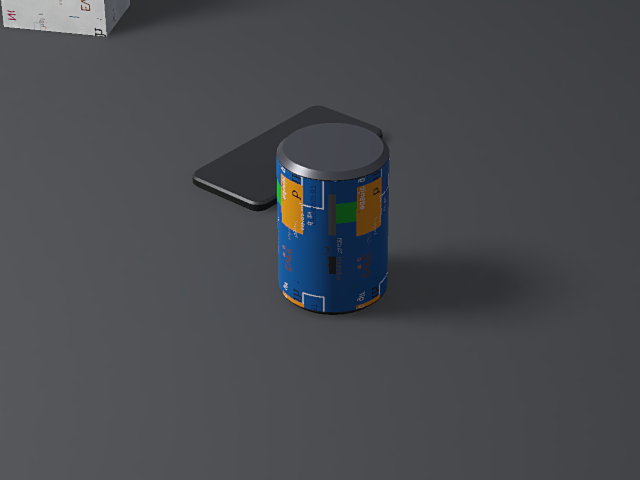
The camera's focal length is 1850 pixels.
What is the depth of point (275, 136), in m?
1.432
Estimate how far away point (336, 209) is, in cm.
118.9
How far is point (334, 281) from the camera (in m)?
1.218
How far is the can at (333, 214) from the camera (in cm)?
123.0
